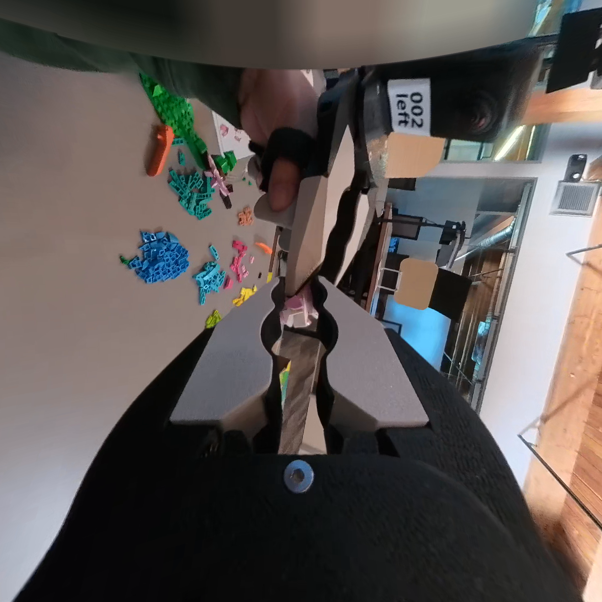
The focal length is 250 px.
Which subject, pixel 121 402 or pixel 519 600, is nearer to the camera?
pixel 519 600

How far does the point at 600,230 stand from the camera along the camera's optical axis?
117.56 inches

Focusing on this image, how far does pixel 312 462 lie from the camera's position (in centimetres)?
5.2

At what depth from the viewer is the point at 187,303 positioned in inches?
17.49

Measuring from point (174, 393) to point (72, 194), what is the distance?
314mm

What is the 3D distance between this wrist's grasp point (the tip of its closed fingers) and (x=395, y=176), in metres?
0.65

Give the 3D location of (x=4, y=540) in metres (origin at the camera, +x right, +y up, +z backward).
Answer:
(-0.314, -0.254, -0.268)

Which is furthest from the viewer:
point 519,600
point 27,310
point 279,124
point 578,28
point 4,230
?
point 578,28

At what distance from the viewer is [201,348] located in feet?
0.28

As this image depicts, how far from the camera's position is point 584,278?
119.49 inches

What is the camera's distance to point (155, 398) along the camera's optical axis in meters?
0.07

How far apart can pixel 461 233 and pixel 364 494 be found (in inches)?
74.34

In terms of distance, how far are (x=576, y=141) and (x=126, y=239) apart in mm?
4848

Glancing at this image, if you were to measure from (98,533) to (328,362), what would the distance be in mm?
61

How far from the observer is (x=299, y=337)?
3332 mm

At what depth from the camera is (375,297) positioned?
81.10 inches

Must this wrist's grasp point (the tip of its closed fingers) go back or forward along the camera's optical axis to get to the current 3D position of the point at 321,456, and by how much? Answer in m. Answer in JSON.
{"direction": "back", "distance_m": 0.100}

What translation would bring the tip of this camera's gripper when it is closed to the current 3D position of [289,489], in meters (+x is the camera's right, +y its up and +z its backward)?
(-0.002, -0.050, 0.104)

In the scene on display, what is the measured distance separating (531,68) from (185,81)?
0.23 meters

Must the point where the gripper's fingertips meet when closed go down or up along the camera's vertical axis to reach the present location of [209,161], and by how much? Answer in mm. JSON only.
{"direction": "up", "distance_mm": 190}

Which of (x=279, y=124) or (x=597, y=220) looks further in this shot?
(x=597, y=220)

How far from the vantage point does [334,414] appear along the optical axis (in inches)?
2.85

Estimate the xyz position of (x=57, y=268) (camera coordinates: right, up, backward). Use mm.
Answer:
(-256, 34, -266)

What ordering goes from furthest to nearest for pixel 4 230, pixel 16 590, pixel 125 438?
pixel 16 590
pixel 4 230
pixel 125 438

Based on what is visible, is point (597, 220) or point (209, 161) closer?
point (209, 161)

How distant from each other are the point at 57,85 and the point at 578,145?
4847mm

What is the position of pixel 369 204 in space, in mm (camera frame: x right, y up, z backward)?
(53, 75, -196)
